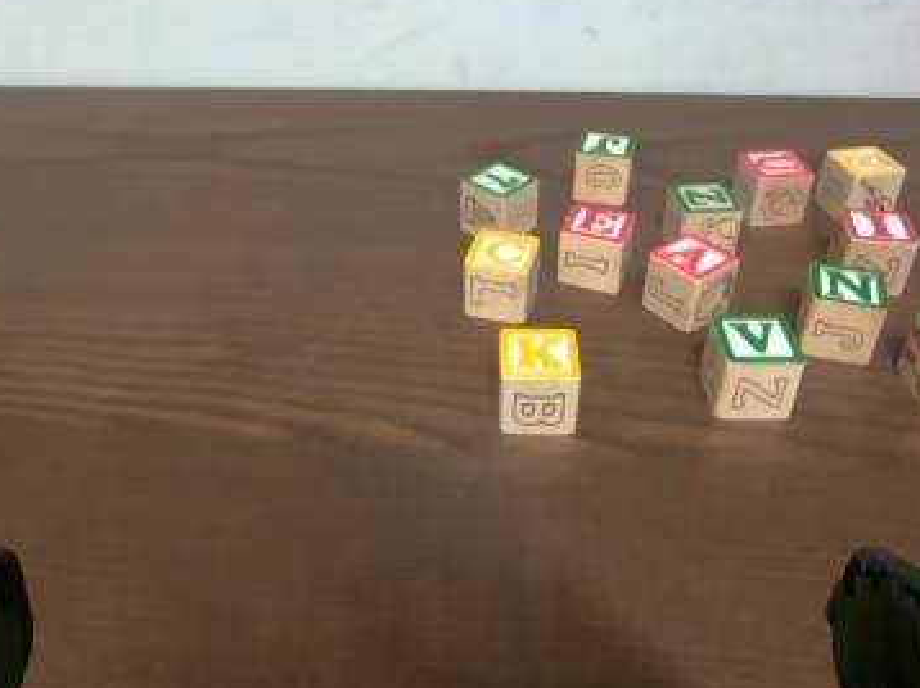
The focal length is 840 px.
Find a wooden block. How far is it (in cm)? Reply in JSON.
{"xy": [538, 352], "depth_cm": 32.3}
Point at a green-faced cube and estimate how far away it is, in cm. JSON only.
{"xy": [499, 188], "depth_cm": 42.6}
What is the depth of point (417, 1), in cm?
57.9
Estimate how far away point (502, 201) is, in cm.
42.1
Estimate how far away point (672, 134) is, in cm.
53.9
